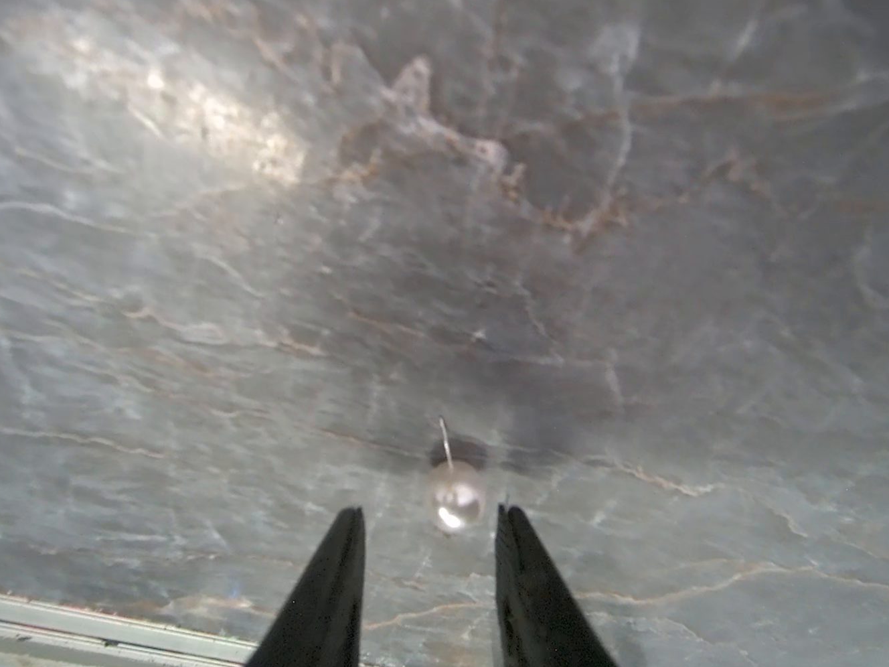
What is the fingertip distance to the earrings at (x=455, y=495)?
0.5 inches.

